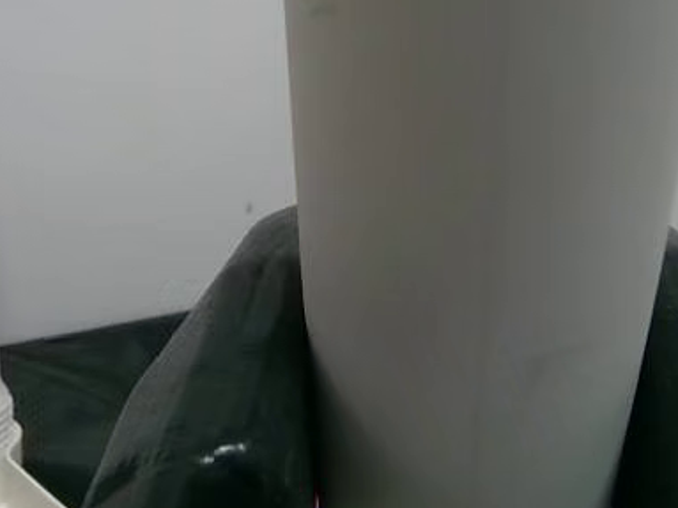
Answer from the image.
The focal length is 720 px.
Depth estimate for pixel (657,344), please. Round it. Reply in plain English.
Somewhere near 6 cm.
Distance from pixel (537,406) to pixel (597,71)? Round it. Reply in plain English.
It's about 3 cm.
Which object has the greater depth, pixel (675,392) or pixel (103,319)? Reply in plain English.
I'd go with pixel (103,319).
Next, the distance between pixel (565,115) and pixel (103,319). Round it. Reply in plain English.
Approximately 58 cm.
